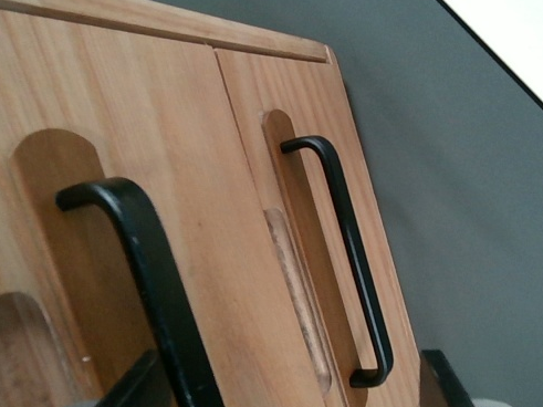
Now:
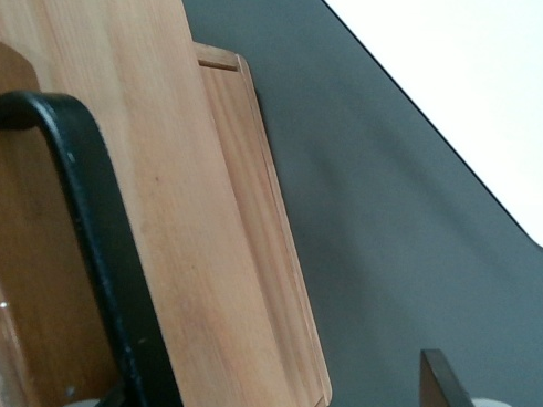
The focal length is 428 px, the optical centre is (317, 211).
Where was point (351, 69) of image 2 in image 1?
[453, 55]
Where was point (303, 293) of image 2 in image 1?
[397, 291]
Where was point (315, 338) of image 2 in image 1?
[410, 337]
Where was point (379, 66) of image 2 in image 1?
[487, 52]
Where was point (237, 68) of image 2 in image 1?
[326, 60]
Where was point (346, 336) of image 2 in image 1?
[443, 334]
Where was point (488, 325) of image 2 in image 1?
out of view
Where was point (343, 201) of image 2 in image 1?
[442, 196]
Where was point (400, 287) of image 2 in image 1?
[506, 284]
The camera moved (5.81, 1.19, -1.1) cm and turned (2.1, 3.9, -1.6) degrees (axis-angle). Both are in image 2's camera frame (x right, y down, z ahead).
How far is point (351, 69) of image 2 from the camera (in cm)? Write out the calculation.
Same point in image 1: (453, 55)
Lens distortion: small
With the camera's turn undone = (453, 55) rotated by (-2.1, -3.9, 1.6) degrees = (424, 79)
Shift in x = 424 - 351 = 73 px
Pixels from centre = 424 - 317 = 107 px
Depth = (focal length × move right - pixels from centre × move ahead) / shift = (428 × 5.81 - 107 × (-1.1)) / 73 = (2486.68 - (-117.7)) / 73 = 2604.38 / 73 = 35.7 cm
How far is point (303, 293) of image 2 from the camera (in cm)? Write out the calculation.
Same point in image 1: (397, 291)
Lens distortion: small
With the camera's turn undone = (397, 291) rotated by (-2.1, -3.9, 1.6) degrees = (365, 308)
Shift in x = 365 - 303 = 62 px
Pixels from centre = 365 - 317 = 48 px
Depth = (focal length × move right - pixels from centre × move ahead) / shift = (428 × 5.81 - 48 × (-1.1)) / 62 = (2486.68 - (-52.8)) / 62 = 2539.48 / 62 = 41.0 cm
